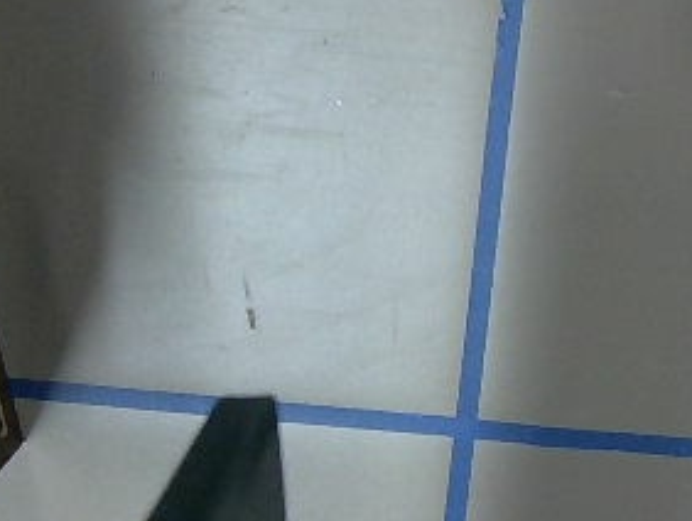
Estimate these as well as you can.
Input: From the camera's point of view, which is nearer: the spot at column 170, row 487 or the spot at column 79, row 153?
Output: the spot at column 170, row 487
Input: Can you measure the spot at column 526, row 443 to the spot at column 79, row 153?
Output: approximately 236 mm
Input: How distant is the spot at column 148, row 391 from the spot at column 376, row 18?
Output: approximately 199 mm
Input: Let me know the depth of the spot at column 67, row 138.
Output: approximately 515 mm
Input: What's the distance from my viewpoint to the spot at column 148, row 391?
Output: approximately 548 mm
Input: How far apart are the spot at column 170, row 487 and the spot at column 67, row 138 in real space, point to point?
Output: approximately 403 mm
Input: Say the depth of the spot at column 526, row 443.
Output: approximately 533 mm
